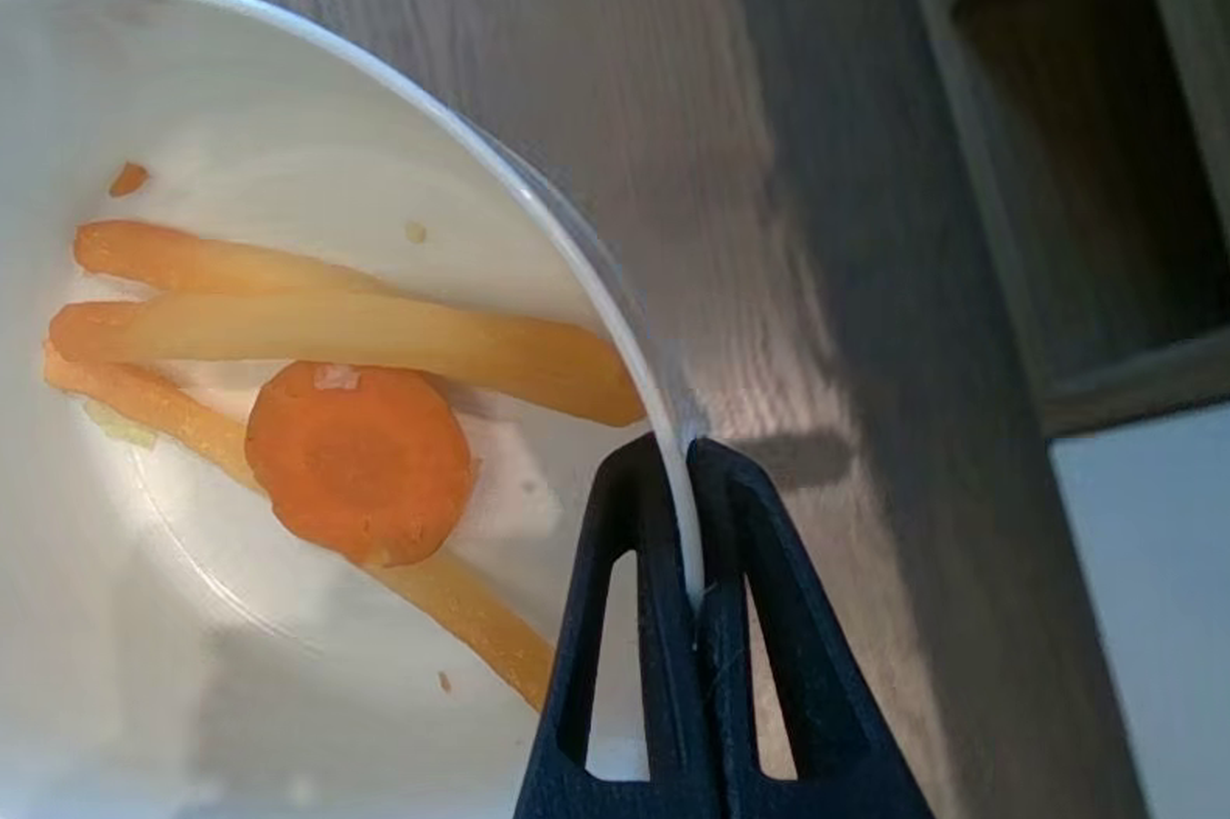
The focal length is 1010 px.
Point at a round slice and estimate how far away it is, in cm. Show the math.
Position in the image: (358, 456)
Edge pixels: (245, 456), (472, 474)
Apparent size = sqrt((472 - 245)**2 + (474 - 456)**2) = 228 px
Physical size ~ 3.2 cm
Distance from the camera = focal length * physical size / apparent size = 1010 * 3.2 / 228 = 14.2 cm
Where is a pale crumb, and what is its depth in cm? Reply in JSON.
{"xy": [117, 425], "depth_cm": 15.6}
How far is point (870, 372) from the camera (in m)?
0.540
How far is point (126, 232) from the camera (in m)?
0.139
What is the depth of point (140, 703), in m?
0.153
